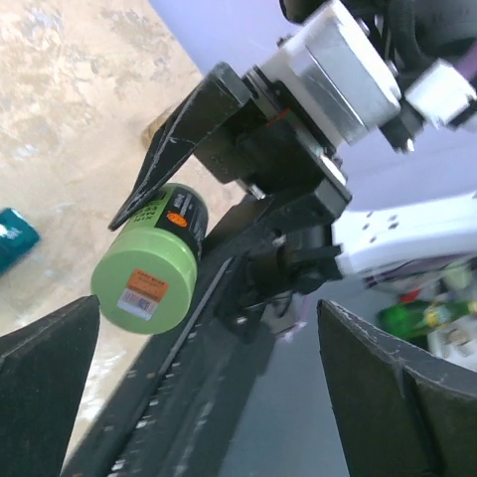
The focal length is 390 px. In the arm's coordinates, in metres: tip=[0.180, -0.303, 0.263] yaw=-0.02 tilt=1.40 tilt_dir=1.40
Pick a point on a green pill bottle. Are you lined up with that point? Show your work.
Green pill bottle: at (143, 280)
Going straight down, the gripper lands at: (2, 381)
Gap right in the image ≈ -0.002 m
Gap up in the image ≈ 0.023 m
Image right, in the arm's axes = (cos(yaw), sin(yaw)) = (cos(-0.02), sin(-0.02)) = (1.000, -0.020)
Image up, in the arm's axes = (-sin(yaw), cos(yaw)) = (0.020, 1.000)
Move = gap right · image right + gap up · image up = -0.002 · (1.000, -0.020) + 0.023 · (0.020, 1.000) = (-0.002, 0.023) m
New position = tip + move = (0.180, -0.303) + (-0.002, 0.023) = (0.178, -0.280) m
Length of the move = √((-0.002)² + 0.023²) = 0.023 m
Lined up (within 0.02 m)? 0.023 ≥ 0.02, so no
